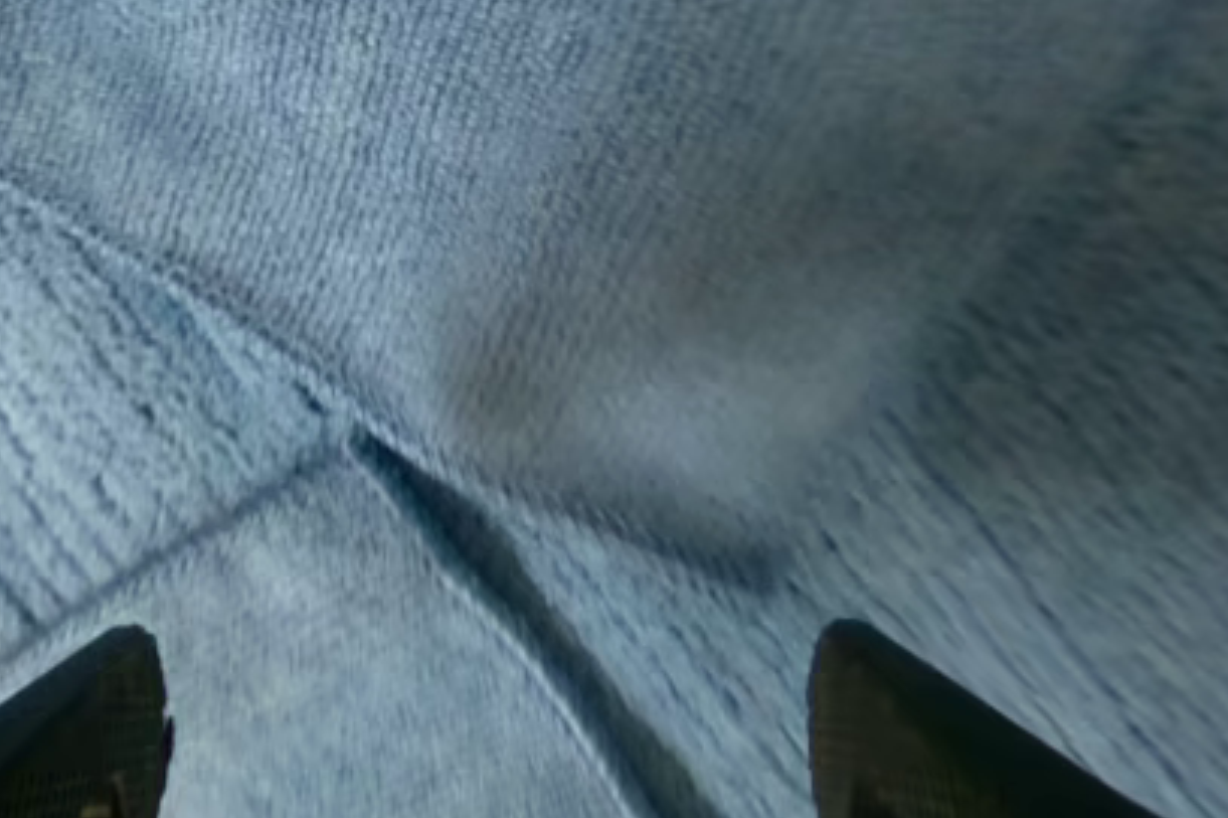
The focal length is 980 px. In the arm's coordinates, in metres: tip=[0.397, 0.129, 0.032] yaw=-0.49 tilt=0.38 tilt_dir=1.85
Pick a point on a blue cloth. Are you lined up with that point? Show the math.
Blue cloth: at (466, 255)
Where the gripper would land: (558, 542)
Offset right in the image: about -0.014 m
Offset up in the image: about 0.040 m
Image right, in the arm's axes = (cos(yaw), sin(yaw)) = (cos(-0.49), sin(-0.49)) = (0.882, -0.471)
Image up, in the arm's axes = (-sin(yaw), cos(yaw)) = (0.471, 0.882)
Move = offset right * image right + offset up * image up = -0.014 * (0.882, -0.471) + 0.040 * (0.471, 0.882) = (0.006, 0.042) m
Target = tip + move = (0.397, 0.129) + (0.006, 0.042) = (0.403, 0.171) m
Distance to move = sqrt(0.006^2 + 0.042^2) = 0.042 m
Lined up (within 0.02 m)? 0.042 >= 0.02, so no
